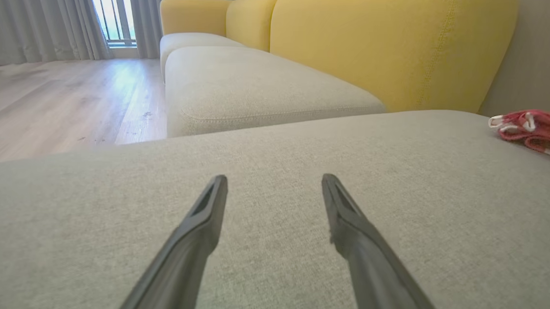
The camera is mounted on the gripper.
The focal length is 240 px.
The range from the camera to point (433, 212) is 0.185 m.
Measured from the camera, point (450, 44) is 0.575 m away.
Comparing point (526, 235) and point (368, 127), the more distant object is point (368, 127).
